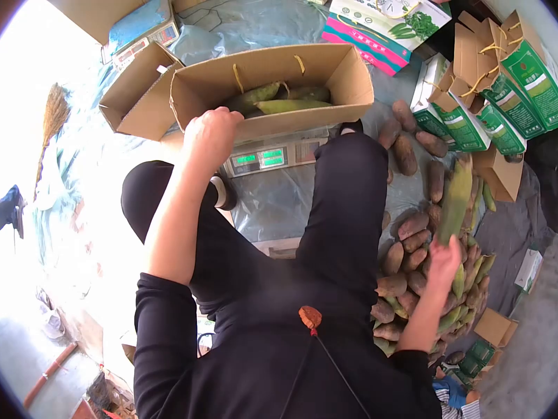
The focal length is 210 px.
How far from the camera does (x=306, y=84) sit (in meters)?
0.530

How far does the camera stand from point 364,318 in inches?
14.31

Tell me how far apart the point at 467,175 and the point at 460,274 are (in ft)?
1.666

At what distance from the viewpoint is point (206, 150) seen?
25.1cm

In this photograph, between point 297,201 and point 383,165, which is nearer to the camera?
point 383,165

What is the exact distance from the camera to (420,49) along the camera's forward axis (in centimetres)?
63.5

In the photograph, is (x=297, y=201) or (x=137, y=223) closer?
(x=137, y=223)

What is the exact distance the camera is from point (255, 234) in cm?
74.0

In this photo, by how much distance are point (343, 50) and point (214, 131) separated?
325 mm

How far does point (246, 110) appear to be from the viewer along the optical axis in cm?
52.9

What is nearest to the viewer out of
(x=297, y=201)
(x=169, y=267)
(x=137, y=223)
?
(x=169, y=267)

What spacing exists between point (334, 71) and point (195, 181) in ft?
1.441

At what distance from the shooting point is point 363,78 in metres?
0.343

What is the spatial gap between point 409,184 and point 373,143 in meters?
0.599

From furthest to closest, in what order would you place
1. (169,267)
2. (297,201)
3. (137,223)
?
1. (297,201)
2. (137,223)
3. (169,267)

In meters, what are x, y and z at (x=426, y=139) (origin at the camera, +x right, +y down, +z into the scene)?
(0.569, -0.271, 0.649)

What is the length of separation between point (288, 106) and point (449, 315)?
37.52 inches

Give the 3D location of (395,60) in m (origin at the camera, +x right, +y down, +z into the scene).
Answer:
(0.426, -0.554, 0.560)

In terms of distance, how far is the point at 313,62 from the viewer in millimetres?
419

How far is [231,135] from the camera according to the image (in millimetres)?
269

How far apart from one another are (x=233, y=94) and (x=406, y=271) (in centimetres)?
87.2

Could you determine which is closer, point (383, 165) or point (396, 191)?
point (383, 165)

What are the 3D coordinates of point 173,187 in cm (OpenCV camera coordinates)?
(-13.4, -2.8, 24.9)
